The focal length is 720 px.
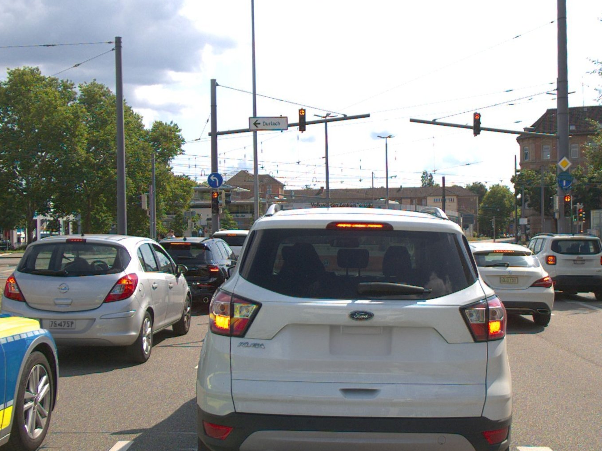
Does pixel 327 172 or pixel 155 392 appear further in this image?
pixel 327 172

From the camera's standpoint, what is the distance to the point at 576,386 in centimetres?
744

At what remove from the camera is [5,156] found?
79.0m

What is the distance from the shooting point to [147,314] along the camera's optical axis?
8.56 meters

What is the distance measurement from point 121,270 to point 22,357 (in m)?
3.81

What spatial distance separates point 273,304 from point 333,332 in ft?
1.08

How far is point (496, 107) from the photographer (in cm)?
2955

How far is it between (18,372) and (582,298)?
54.1ft

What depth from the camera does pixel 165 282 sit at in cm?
944

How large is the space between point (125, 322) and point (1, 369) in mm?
3873

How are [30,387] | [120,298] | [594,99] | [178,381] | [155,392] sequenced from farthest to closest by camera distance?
[594,99]
[120,298]
[178,381]
[155,392]
[30,387]

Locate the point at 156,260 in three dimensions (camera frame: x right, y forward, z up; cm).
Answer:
(-189, 948, -44)

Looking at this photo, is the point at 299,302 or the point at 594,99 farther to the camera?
the point at 594,99

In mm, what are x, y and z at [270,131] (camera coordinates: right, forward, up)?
(-1165, 27968, 3486)

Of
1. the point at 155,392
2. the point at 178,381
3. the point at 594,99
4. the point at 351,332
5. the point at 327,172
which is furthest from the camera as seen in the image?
the point at 327,172

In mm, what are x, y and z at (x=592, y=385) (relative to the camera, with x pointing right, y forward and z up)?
(3086, 7474, -1615)

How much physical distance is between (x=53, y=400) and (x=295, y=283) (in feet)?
8.40

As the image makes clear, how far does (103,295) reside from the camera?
27.1 feet

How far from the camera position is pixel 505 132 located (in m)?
28.4

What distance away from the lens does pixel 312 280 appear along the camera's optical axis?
3.67m

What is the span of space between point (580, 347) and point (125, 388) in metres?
6.41

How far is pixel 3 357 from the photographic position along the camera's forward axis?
444 centimetres

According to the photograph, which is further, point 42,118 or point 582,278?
point 42,118
